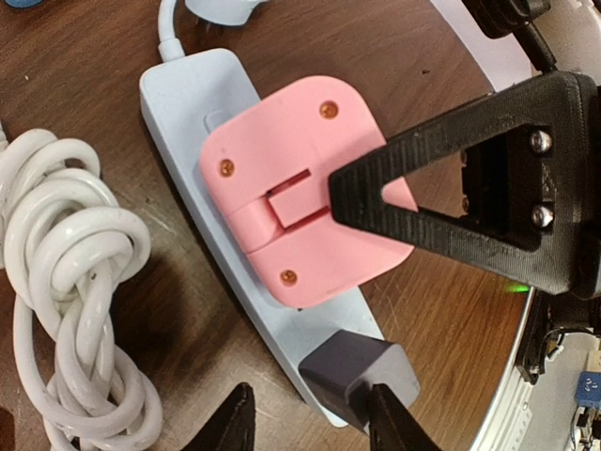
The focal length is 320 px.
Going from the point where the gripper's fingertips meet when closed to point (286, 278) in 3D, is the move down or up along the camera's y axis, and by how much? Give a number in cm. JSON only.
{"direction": "up", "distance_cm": 3.8}

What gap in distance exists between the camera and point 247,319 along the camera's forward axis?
137mm

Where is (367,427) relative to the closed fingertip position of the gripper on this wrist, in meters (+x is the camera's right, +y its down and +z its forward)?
(0.019, 0.012, -0.001)

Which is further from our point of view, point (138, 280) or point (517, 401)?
point (517, 401)

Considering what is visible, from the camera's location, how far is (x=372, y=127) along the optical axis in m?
0.09

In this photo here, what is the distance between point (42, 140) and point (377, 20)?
0.24 meters

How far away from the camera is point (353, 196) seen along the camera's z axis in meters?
0.09

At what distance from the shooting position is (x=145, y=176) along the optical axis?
4.78 inches

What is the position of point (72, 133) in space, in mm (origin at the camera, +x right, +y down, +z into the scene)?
(-102, -44, 106)

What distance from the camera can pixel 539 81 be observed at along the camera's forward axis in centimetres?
6.2

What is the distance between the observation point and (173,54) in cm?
11.2

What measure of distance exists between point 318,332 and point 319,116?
80 mm

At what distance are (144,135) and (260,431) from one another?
14.8 cm

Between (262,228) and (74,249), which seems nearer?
(74,249)

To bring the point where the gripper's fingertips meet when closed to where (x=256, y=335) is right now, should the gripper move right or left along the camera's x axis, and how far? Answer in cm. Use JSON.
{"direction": "left", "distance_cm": 2.5}

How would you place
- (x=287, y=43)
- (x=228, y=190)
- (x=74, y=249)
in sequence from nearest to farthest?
(x=74, y=249) < (x=228, y=190) < (x=287, y=43)

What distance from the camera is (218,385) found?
0.415 feet

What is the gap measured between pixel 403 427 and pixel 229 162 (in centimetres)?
9.0

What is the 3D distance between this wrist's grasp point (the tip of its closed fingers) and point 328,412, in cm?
3.5

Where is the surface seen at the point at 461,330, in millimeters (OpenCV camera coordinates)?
(117, 73, 214)

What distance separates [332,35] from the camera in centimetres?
18.4

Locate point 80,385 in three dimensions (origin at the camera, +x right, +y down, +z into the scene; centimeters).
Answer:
(-6.8, 4.5, 6.9)

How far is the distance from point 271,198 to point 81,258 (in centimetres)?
5.9

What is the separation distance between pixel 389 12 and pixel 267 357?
278 mm

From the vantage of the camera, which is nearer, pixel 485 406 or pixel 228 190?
pixel 228 190

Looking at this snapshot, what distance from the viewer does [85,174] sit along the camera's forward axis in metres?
0.09

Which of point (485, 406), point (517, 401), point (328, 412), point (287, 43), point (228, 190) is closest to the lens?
point (228, 190)
